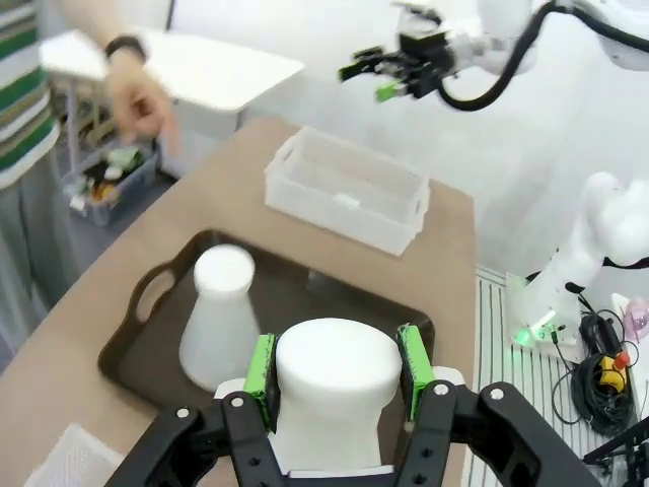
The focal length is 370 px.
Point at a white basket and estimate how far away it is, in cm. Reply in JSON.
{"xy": [328, 175], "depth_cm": 78.2}
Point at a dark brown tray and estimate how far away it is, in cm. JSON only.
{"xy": [289, 293], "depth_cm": 53.3}
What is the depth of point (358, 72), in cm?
52.3
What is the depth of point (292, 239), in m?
0.617
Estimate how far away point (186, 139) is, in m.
1.853
